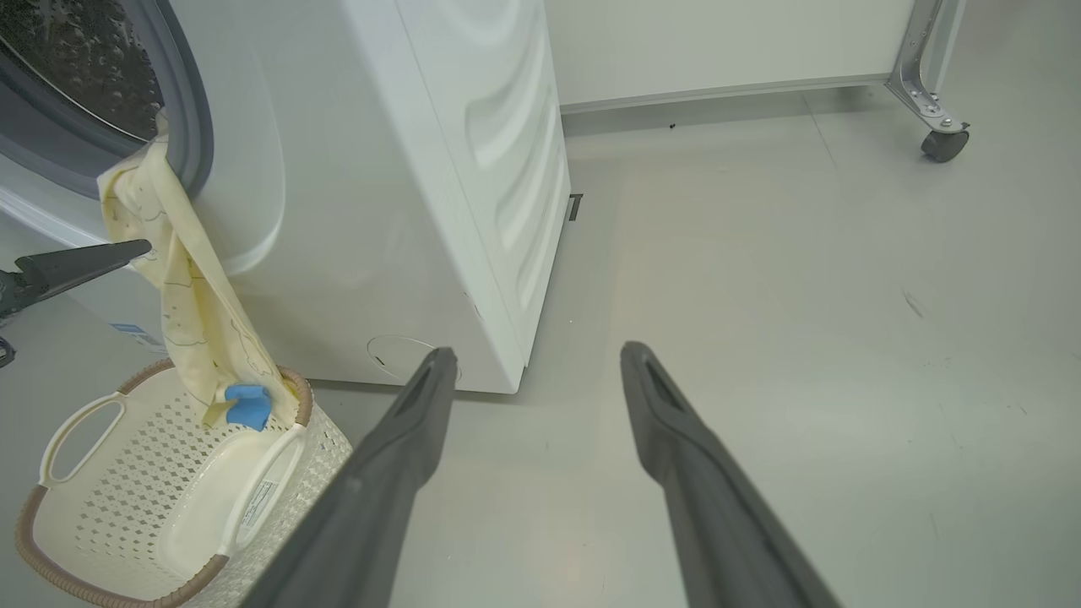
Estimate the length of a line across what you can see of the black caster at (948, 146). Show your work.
Actual size ≈ 6.7 cm
Edges: (921, 148), (964, 146)
Apparent size = sqrt((964 - 921)^2 + (148 - 146)^2) = 43 px
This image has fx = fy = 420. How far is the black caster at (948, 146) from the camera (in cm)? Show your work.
Depth = focal length * actual size / apparent size = 420 * 6.7 / 43 = 65.4 cm
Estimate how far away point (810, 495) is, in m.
0.394
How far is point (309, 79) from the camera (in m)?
0.238
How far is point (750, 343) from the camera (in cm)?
52.0
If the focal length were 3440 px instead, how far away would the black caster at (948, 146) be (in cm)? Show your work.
Depth = focal length * actual size / apparent size = 3440 * 6.7 / 43 = 536.0 cm
